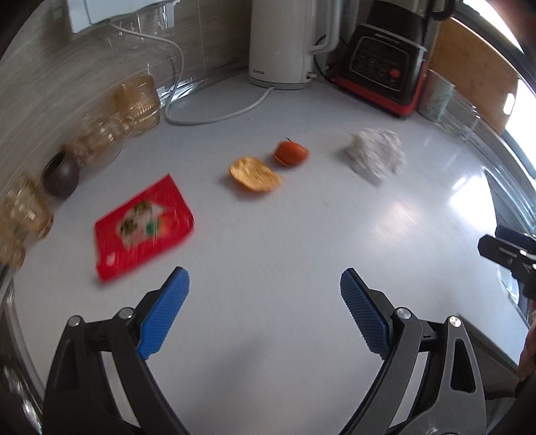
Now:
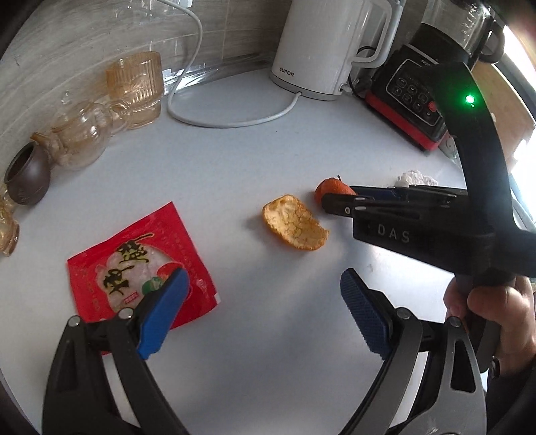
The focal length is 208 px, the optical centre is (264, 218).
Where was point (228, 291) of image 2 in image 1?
[205, 222]
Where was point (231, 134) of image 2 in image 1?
[213, 126]
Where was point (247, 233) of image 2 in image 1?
[220, 186]
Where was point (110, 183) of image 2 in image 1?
[126, 171]
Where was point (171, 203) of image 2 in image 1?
[168, 174]
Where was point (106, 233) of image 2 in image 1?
[124, 201]
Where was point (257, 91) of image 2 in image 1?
[236, 92]
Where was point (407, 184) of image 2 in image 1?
[360, 138]
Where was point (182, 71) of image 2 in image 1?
[173, 86]
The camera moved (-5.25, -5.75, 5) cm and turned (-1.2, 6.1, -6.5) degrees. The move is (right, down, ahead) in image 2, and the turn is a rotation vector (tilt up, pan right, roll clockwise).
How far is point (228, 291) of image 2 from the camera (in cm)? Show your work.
Match in image 1: (205, 222)
Lens distortion: small
Without the rotation = (205, 222) rotated by (1.2, -6.1, 6.5) degrees = (180, 209)
Shift in y = 209 - 291 = -82 px
Pixels from centre = 209 - 218 = -9 px
Depth = (focal length × move down - pixels from centre × move ahead) / shift = (208 × (-5.75) - (-9) × 5) / (-82) = (-1196 - (-45)) / (-82) = -1151 / (-82) = 14.0 cm
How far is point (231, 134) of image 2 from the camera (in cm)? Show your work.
Match in image 1: (213, 126)
Lens distortion: too large to triangulate
Estimated depth ≈ 22.5 cm
